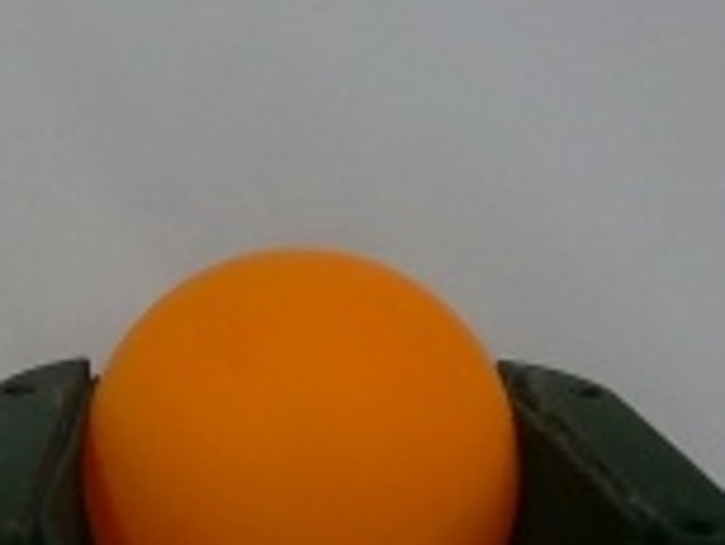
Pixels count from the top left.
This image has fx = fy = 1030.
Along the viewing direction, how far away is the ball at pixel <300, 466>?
0.069 metres.

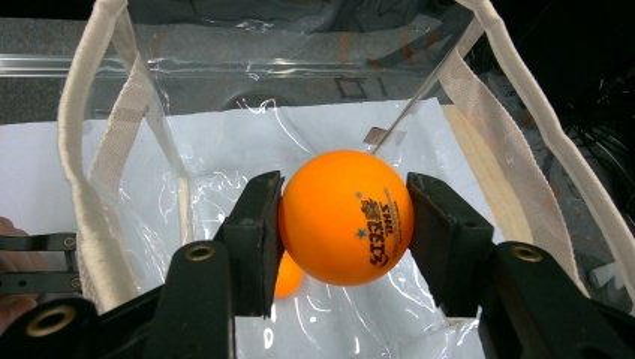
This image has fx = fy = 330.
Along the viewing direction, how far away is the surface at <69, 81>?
0.115 metres.

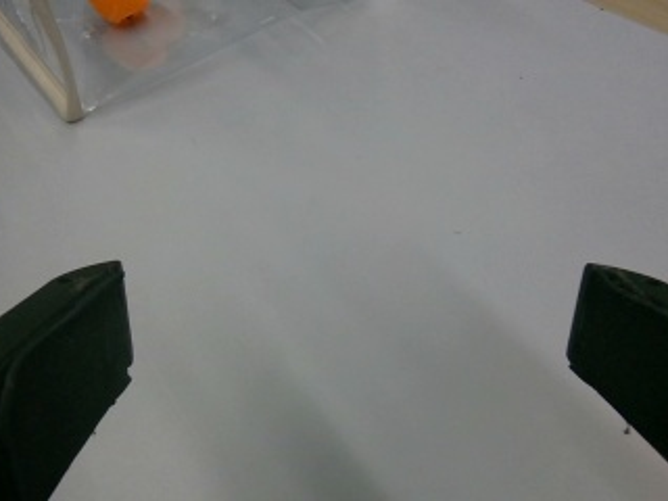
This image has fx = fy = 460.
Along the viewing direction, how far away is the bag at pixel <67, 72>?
0.231 metres.

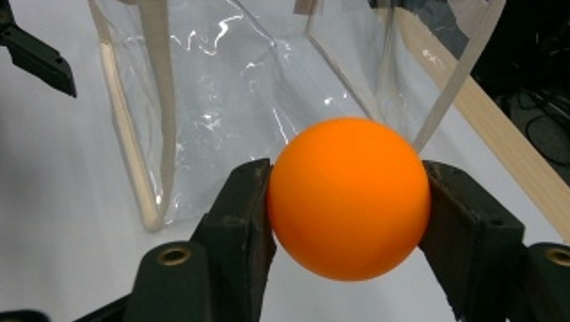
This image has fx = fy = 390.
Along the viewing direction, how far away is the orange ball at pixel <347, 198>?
0.081 metres.

